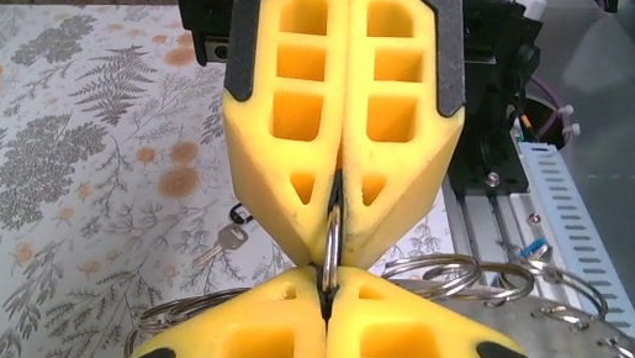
Give the straight-line distance between the small silvery key seen at <233, 236> and the tool tip. Give it in inches.
Around 13.6 inches
